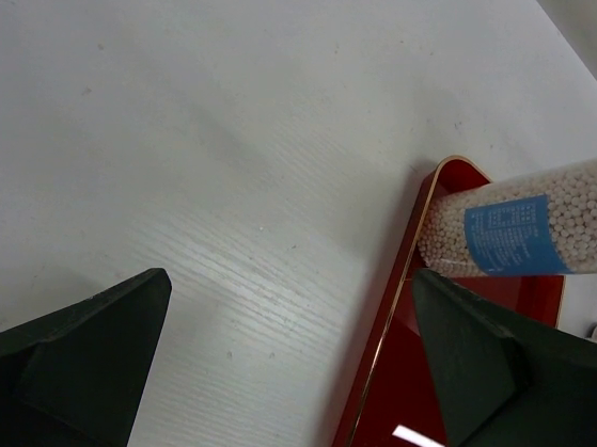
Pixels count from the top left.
Operator: What's the spacing between the jaw tips and the red tray at (x=391, y=399)?
A: 6 inches
B: 4 inches
Robot: A
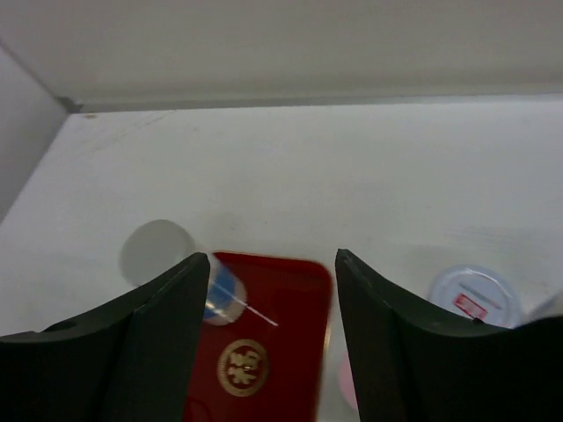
Operator: What's the spacing between the jaw tips and the red tray at (x=290, y=290)?
A: 36 inches
B: 69 inches
C: 10 inches
D: 19 inches
Robot: C
